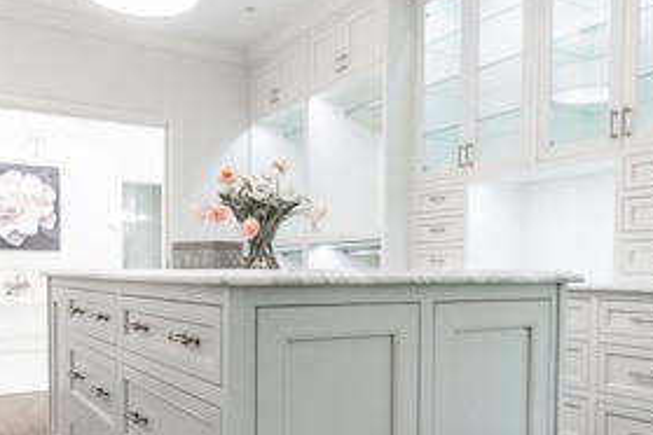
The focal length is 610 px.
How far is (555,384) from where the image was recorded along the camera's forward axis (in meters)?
1.55

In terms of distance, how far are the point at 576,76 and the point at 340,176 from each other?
1879 mm

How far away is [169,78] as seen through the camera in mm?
5073

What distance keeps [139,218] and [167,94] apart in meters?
3.05

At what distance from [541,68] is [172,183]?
2980 mm

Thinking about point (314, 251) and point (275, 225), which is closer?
point (275, 225)

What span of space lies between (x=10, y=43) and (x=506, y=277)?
13.8 feet

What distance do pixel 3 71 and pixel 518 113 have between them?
3452mm

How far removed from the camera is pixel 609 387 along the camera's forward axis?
263cm

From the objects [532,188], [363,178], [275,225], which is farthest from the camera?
[363,178]

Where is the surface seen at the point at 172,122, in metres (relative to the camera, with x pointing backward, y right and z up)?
(-5.04, -1.28, 0.74)

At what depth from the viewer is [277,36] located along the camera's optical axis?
16.6 feet

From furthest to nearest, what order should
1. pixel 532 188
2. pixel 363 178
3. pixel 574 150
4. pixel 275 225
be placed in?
pixel 363 178 > pixel 532 188 > pixel 574 150 > pixel 275 225

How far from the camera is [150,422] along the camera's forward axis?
142 centimetres

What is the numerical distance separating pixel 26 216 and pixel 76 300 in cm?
544

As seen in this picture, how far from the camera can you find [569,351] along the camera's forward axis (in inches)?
111

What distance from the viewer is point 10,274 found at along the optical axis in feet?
22.0

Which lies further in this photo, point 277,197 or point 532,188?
point 532,188

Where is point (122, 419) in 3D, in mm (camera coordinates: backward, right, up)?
(-1600, -572, -568)

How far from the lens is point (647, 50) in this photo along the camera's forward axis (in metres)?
2.82

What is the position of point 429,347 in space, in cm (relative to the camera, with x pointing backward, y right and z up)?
(-131, 22, -29)

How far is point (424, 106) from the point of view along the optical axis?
13.0ft

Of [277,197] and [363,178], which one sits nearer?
[277,197]
